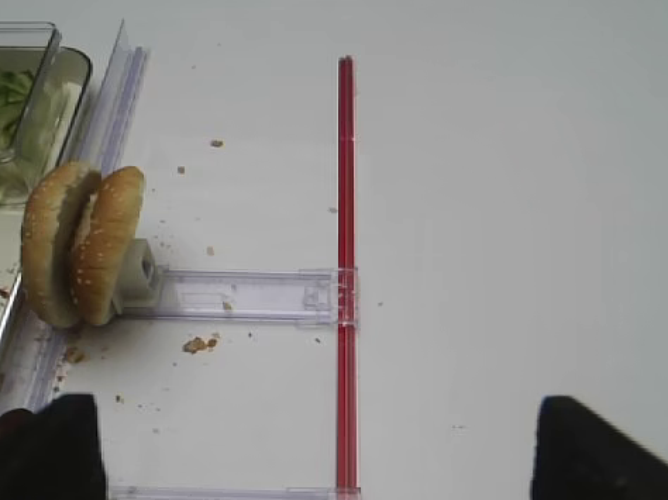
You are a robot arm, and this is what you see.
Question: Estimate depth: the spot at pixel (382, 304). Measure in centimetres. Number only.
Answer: 40.6

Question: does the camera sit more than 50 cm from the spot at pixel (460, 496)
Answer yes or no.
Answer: no

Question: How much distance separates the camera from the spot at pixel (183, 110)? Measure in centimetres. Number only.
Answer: 50.7

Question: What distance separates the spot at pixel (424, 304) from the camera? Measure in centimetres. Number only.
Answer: 40.7

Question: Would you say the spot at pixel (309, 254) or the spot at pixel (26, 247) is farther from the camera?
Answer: spot at pixel (309, 254)

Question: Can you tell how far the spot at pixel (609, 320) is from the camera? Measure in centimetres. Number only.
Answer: 40.5

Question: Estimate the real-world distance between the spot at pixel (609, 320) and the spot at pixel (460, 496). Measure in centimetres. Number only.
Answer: 14.3

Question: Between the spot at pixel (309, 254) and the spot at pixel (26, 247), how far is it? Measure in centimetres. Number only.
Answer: 16.6

